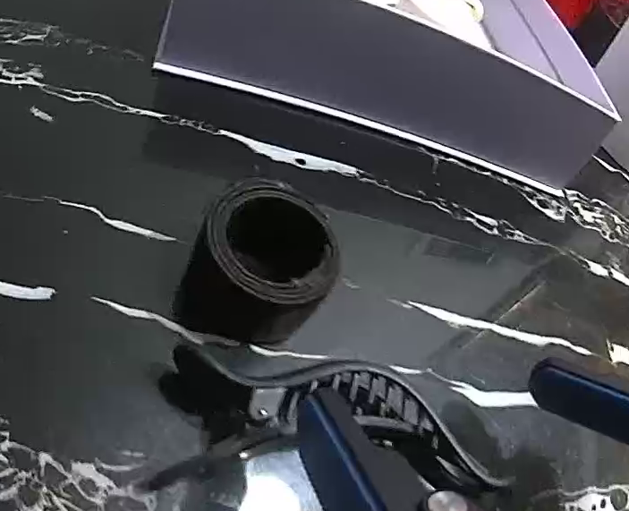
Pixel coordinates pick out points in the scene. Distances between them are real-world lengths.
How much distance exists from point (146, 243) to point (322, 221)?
5.6 centimetres

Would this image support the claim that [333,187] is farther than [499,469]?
Yes

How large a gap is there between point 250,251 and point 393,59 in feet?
0.342

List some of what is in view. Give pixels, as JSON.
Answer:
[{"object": "dark ring", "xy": [268, 275]}]

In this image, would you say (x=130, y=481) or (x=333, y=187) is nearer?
(x=130, y=481)

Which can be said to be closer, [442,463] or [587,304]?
[442,463]

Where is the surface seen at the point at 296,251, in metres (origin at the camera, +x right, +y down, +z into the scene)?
(-0.006, -0.001, 0.173)

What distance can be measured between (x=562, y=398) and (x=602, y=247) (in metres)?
0.154

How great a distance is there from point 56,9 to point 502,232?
0.756 feet

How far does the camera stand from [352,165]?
0.228 meters

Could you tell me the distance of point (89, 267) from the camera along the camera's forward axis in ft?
0.511

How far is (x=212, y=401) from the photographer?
5.79 inches

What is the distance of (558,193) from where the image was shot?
0.284 m

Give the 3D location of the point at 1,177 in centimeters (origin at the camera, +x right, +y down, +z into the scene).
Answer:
(-10.2, -2.6, 15.9)

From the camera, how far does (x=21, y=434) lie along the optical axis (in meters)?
0.122

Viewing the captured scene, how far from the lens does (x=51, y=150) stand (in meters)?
0.173

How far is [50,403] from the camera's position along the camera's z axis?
130mm

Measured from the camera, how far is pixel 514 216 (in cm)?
25.7
